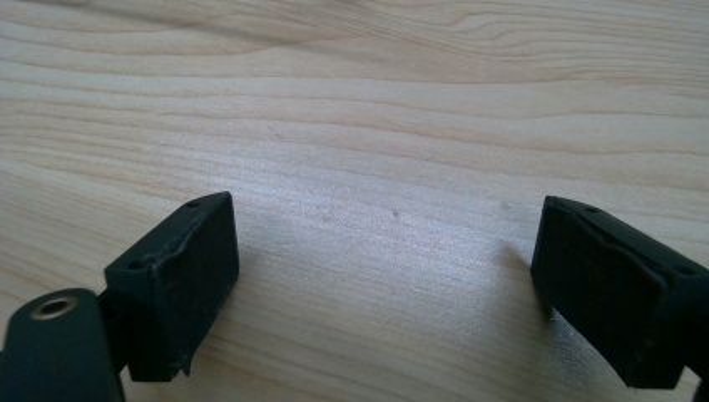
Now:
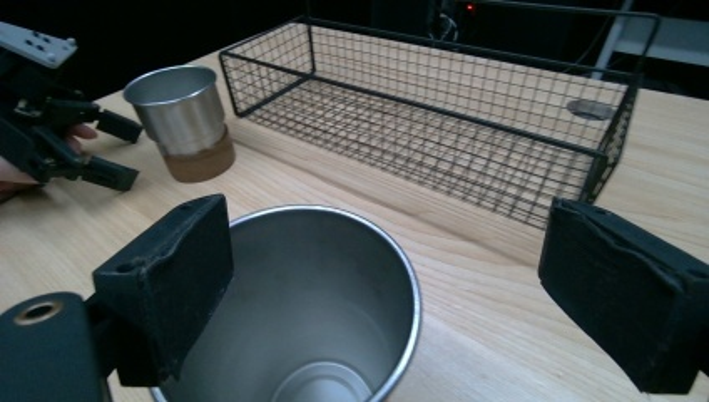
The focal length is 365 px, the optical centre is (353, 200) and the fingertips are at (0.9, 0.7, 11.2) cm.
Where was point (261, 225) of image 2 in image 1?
out of view
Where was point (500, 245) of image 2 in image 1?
[241, 21]
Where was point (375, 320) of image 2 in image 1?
out of view
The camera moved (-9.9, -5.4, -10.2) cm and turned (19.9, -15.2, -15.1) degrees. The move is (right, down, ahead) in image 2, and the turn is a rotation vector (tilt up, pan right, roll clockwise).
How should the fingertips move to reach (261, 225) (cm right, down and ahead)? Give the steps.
Same point in image 1: out of view, so can't triangulate
Estimated depth ≈ 14.9 cm
Right of the camera = (x − centre x) × depth / focal length = (261 − 353) × 14.9 / 365 = -3.8 cm
Down from the camera = (y − centre y) × depth / focal length = (225 − 200) × 14.9 / 365 = 1.0 cm
Offset = (right, down, depth) − fingertips = (-3.8, 1.0, 14.9) − (0.9, 0.7, 11.2) = (-4.7, 0.3, 3.7) cm
Would closing now pinch that exact spot? no
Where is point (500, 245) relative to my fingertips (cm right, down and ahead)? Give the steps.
Same point in image 1: (241, 21)
Lens distortion: small
Without the rotation = (241, 21) rotated by (-19.9, 15.2, 15.1) degrees = (375, 155)
Parallax in x = 375 − 500 = -125 px
Pixels from centre = 375 − 353 = 22 px
Depth = (focal length × move right − pixels from centre × move ahead) / parallax = (365 × (-9.9) − 22 × (-10.2)) / (-125) = (-3613.5 − (-224.4)) / (-125) = -3389.1 / (-125) = 27.1 cm
Right of the camera = (x − centre x) × depth / focal length = (500 − 353) × 27.1 / 365 = 10.9 cm
Down from the camera = (y − centre y) × depth / focal length = (245 − 200) × 27.1 / 365 = 3.3 cm
Offset = (right, down, depth) − fingertips = (10.9, 3.3, 27.1) − (0.9, 0.7, 11.2) = (10.0, 2.6, 15.9) cm
Would closing now pinch that exact spot? no
